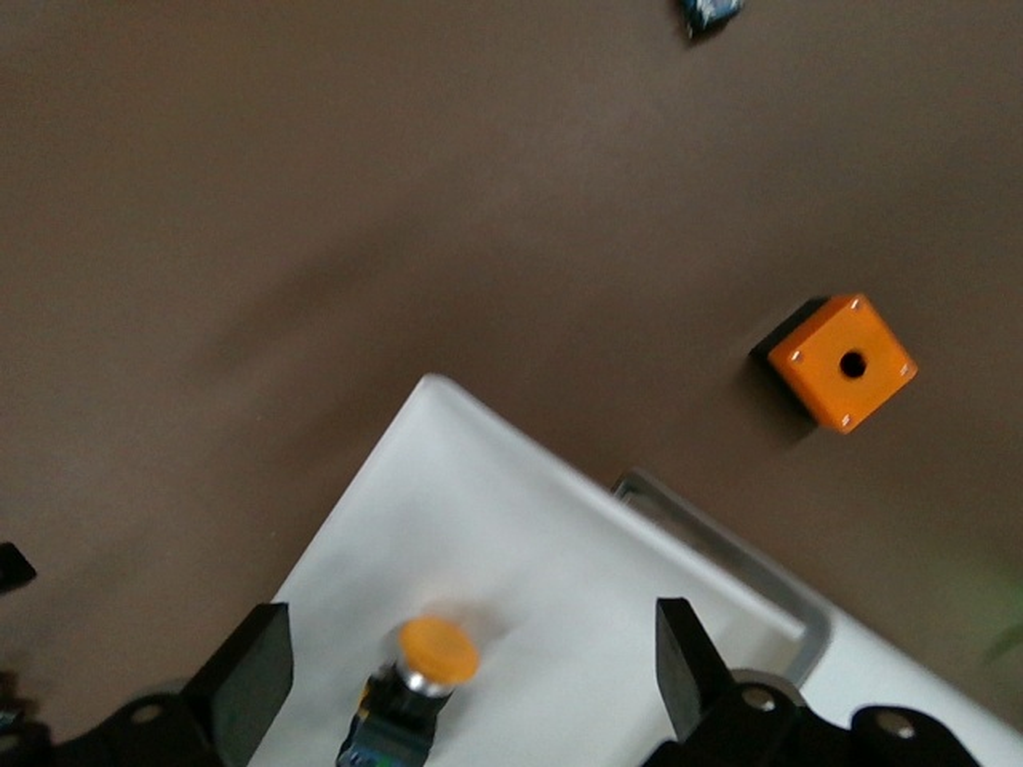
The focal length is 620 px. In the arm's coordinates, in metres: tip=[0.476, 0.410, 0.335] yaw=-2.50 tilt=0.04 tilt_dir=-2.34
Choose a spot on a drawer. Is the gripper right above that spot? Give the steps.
Drawer: pixel (480, 512)
Where the gripper would land: (479, 488)
Offset right in the picture ≈ 0.000 m
Offset up in the picture ≈ -0.011 m
Picture right, in the arm's axes = (cos(yaw), sin(yaw)) = (cos(-2.50), sin(-2.50)) = (-0.801, -0.598)
Picture up, in the arm's axes = (-sin(yaw), cos(yaw)) = (0.598, -0.801)
Move = offset right × picture right + offset up × picture up = 0.000 × (-0.801, -0.598) + (-0.011) × (0.598, -0.801) = (-0.007, 0.009) m
Target = tip + move = (0.476, 0.410) + (-0.007, 0.009) = (0.469, 0.419) m
Distance to move = √((-0.007)² + 0.009²) = 0.011 m
Lined up (within 0.02 m)? 0.011 < 0.02, so yes
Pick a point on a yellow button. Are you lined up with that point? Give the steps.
Yellow button: pixel (429, 670)
Where the gripper would land: (479, 488)
Offset right in the picture ≈ -0.025 m
Offset up in the picture ≈ -0.087 m
Picture right, in the arm's axes = (cos(yaw), sin(yaw)) = (cos(-2.50), sin(-2.50)) = (-0.801, -0.598)
Picture up, in the arm's axes = (-sin(yaw), cos(yaw)) = (0.598, -0.801)
Move = offset right × picture right + offset up × picture up = -0.025 × (-0.801, -0.598) + (-0.087) × (0.598, -0.801) = (-0.032, 0.085) m
Target = tip + move = (0.476, 0.410) + (-0.032, 0.085) = (0.444, 0.495) m
Distance to move = √((-0.032)² + 0.085²) = 0.091 m
Lined up (within 0.02 m)? 0.091 ≥ 0.02, so no
